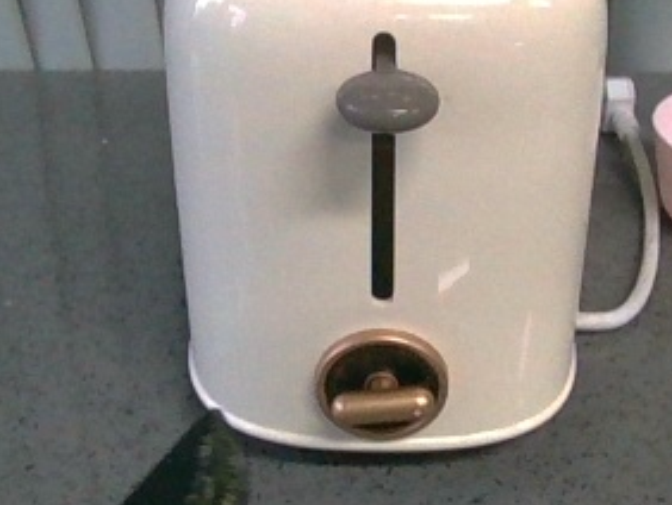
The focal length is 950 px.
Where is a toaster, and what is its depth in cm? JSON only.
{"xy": [387, 89], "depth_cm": 21.7}
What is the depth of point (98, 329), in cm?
37.5
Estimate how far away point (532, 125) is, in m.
0.245
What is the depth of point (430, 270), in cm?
26.0
